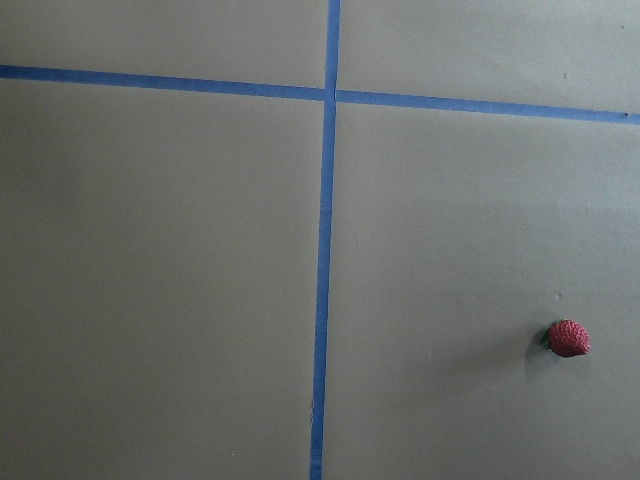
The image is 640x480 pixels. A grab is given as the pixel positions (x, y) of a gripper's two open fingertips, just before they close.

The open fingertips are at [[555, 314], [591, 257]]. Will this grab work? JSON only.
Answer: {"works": false, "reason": "finger_hits_object"}

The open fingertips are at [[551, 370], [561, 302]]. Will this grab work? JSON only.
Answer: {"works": true}

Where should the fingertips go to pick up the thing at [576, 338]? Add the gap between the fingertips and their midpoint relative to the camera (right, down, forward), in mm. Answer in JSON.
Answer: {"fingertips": [[533, 361], [582, 309]], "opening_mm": 62, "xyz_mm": [201, 78, 392]}

